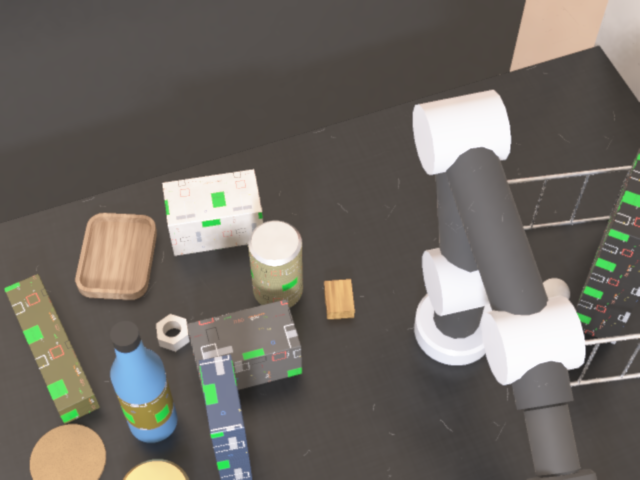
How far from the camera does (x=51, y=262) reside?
1424 millimetres

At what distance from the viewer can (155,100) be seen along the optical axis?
1737 millimetres

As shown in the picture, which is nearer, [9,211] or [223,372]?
[223,372]

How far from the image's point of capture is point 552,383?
3.558ft

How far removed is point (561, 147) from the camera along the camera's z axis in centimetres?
153.2

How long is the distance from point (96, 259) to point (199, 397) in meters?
0.252

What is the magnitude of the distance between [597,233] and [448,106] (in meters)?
0.433

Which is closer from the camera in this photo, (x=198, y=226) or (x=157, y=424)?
(x=157, y=424)

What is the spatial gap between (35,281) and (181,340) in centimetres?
20.7

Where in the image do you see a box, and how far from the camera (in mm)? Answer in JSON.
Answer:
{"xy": [52, 349], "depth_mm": 1309}

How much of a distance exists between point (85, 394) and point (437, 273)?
451 mm

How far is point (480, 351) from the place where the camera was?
132.4 centimetres

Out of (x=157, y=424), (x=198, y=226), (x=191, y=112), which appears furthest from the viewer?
(x=191, y=112)

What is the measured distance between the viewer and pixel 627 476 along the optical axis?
1.263m

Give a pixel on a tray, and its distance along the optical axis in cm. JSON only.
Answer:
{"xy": [116, 256], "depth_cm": 142.6}

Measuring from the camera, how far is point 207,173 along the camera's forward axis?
1505mm

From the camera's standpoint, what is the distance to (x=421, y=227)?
1.456 m

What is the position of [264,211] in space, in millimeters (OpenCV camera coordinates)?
(-78, -40, 1470)

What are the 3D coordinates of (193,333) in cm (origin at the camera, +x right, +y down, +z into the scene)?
(-15.4, 11.4, 127.9)
